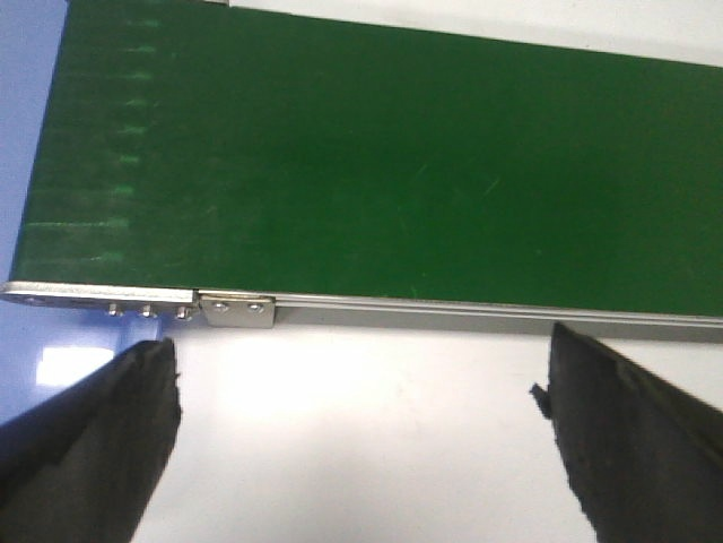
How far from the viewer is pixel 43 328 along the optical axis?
0.951 feet

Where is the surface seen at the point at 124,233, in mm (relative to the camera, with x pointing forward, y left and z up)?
(248, 106, 6)

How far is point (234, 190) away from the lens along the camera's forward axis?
0.263m

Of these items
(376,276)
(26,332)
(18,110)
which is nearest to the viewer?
(376,276)

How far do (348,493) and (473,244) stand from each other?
144mm

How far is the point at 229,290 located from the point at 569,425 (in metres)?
0.177

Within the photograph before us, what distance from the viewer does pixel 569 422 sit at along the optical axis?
0.331 ft

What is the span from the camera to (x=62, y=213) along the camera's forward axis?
24.6cm

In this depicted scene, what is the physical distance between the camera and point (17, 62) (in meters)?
0.333

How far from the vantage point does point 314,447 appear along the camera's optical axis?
0.960 feet

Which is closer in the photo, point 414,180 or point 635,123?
point 414,180

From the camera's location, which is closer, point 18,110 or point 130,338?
point 130,338

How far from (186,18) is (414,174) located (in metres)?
0.140

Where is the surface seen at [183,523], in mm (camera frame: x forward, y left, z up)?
(273, 87, -135)

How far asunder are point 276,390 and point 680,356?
24.2cm

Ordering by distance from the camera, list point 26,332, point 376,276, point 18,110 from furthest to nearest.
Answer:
point 18,110, point 26,332, point 376,276

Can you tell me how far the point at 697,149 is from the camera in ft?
1.029

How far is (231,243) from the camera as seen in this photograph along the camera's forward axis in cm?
25.5

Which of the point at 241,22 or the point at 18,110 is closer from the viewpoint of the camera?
the point at 241,22

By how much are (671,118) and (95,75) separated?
307 millimetres

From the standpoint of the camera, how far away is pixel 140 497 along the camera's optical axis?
90 mm

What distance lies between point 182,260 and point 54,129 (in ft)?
0.283

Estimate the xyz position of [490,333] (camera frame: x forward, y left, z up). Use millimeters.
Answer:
(324, -75, -51)
